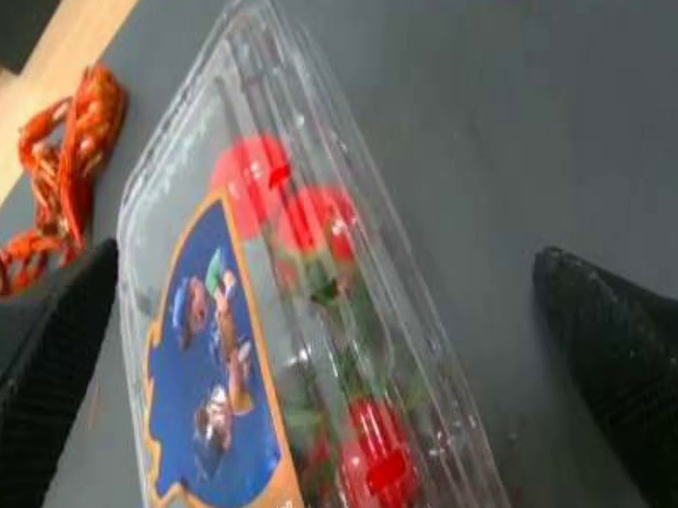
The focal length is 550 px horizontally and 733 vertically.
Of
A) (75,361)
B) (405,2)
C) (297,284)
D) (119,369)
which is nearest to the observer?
(75,361)

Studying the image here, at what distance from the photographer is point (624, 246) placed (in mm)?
133

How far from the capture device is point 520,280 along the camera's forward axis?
14.6 cm

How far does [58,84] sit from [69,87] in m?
0.036

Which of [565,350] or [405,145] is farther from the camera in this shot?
[405,145]

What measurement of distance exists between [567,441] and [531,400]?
10 mm

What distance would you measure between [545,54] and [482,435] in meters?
0.079

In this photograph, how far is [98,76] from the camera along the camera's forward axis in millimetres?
313

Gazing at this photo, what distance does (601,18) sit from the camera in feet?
0.490

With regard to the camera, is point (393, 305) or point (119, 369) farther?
point (119, 369)

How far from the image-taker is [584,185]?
0.465 ft

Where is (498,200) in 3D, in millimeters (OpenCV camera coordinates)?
(43, -11, 156)

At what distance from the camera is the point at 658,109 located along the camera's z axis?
0.135 meters

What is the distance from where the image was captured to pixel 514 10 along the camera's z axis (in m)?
0.167

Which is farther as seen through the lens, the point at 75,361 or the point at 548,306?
the point at 548,306

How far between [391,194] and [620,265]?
0.222 feet

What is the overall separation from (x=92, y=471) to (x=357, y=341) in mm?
170

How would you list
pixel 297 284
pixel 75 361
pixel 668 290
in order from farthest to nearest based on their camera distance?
pixel 297 284 → pixel 668 290 → pixel 75 361

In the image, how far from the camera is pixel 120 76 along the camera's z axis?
1.131ft

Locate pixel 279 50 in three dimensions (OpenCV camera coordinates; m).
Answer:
(-0.025, -0.064, 0.229)

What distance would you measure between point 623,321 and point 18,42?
58.7 centimetres

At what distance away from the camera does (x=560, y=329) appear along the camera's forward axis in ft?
0.423

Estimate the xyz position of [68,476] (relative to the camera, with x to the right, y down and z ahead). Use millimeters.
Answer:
(-137, 85, 266)
